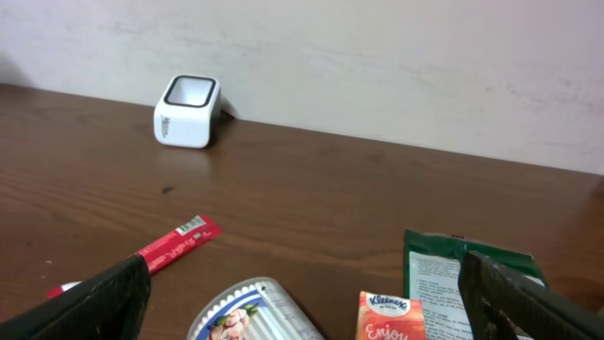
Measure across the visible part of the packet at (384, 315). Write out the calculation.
Physical size ~ 4.9 cm
Endpoints: (359, 315), (422, 315)
Apparent size = 422 - 359 = 63 px
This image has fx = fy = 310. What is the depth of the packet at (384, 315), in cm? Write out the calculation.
Depth = focal length * physical size / apparent size = 310 * 4.9 / 63 = 24.1 cm
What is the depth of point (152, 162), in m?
0.454
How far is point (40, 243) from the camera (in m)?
0.304
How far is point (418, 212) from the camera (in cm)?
42.4
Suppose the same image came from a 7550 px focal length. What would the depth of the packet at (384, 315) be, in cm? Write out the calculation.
Depth = focal length * physical size / apparent size = 7550 * 4.9 / 63 = 587.2 cm
